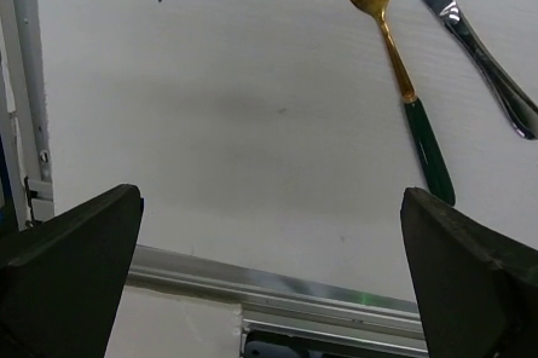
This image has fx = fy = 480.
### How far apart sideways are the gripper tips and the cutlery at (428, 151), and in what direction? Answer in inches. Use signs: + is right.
3.6

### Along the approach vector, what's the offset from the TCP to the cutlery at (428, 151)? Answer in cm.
9.9

